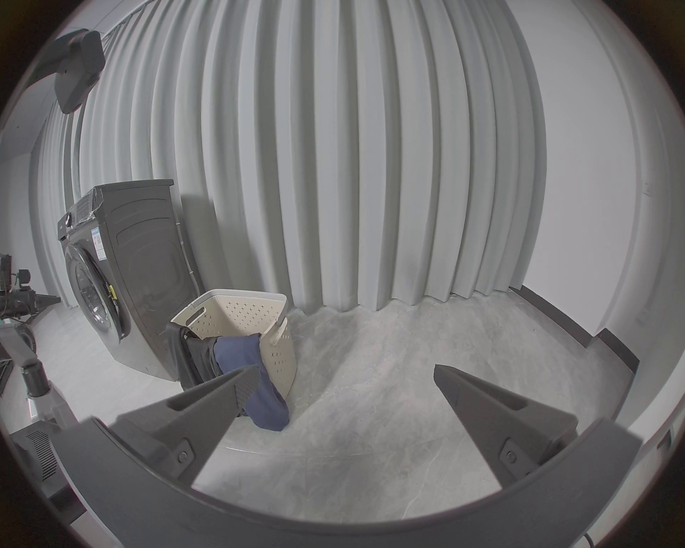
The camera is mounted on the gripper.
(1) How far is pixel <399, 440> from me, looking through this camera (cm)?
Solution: Roughly 45.0 cm from the viewpoint.
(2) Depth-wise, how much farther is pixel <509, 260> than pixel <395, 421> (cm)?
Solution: 55.2 cm farther.
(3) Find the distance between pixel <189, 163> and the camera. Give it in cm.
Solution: It's about 70.0 cm away.
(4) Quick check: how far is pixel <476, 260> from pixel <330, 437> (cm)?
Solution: It comes to 121.4 cm.
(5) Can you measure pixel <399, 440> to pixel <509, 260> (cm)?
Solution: Just about 135.5 cm.
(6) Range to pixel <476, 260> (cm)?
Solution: That's 102.5 cm.
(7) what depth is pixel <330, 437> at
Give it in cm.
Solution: Roughly 47.5 cm from the viewpoint.
